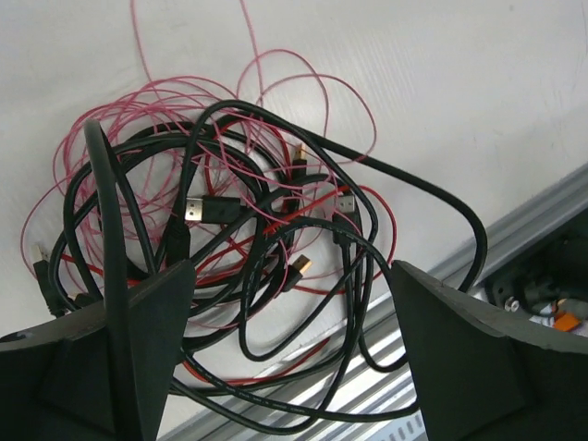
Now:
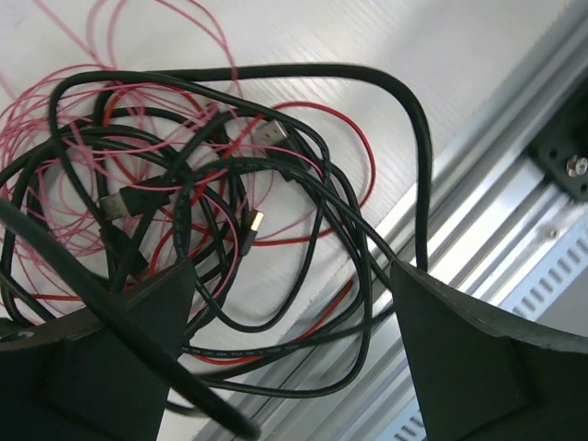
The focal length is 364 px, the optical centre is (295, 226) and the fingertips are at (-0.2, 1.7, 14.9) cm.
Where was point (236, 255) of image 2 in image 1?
[279, 289]
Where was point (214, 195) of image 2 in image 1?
[282, 234]
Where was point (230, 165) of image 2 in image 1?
[305, 216]
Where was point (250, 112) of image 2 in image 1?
[342, 183]
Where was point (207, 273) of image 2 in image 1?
[230, 294]
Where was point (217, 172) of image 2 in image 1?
[290, 216]
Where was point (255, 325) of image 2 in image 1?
[253, 354]
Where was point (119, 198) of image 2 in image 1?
[200, 203]
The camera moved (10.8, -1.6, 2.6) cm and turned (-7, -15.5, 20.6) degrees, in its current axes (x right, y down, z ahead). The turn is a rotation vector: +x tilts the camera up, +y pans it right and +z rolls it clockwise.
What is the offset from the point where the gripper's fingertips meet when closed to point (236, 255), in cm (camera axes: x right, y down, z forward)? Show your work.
In image 1: (279, 289)
Lens distortion: small
With the camera's turn undone = (279, 289) rotated by (7, 15.5, -20.6) degrees = (392, 230)
Disparity in x = 392 - 236 = 156 px
Pixels from centre = 392 - 295 = 97 px
Depth = (focal length * move right - pixels from centre * move ahead) / disparity = (364 * 10.8 - 97 * 2.6) / 156 = (3931.2 - 252.2) / 156 = 3679 / 156 = 23.6 cm
Right of the camera = (x - centre x) * depth / focal length = (236 - 295) * 23.6 / 364 = -3.8 cm
Down from the camera = (y - centre y) * depth / focal length = (255 - 226) * 23.6 / 364 = 1.9 cm
From the fingertips = (right, down, depth) - fingertips = (-3.8, 1.9, 23.6) - (-0.2, 1.7, 14.9) = (-3.6, 0.2, 8.7) cm
If I closed now, would that point be between the fingertips? no
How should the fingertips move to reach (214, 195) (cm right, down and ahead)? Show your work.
In image 1: (282, 234)
Lens distortion: small
With the camera's turn undone = (282, 234) rotated by (7, 15.5, -20.6) degrees = (376, 176)
Disparity in x = 376 - 214 = 162 px
Pixels from centre = 376 - 295 = 81 px
Depth = (focal length * move right - pixels from centre * move ahead) / disparity = (364 * 10.8 - 81 * 2.6) / 162 = (3931.2 - 210.6) / 162 = 3720.6 / 162 = 23.0 cm
Right of the camera = (x - centre x) * depth / focal length = (214 - 295) * 23.0 / 364 = -5.1 cm
Down from the camera = (y - centre y) * depth / focal length = (195 - 226) * 23.0 / 364 = -2.0 cm
From the fingertips = (right, down, depth) - fingertips = (-5.1, -2.0, 23.0) - (-0.2, 1.7, 14.9) = (-4.9, -3.7, 8.1) cm
If I closed now, would that point be between the fingertips? no
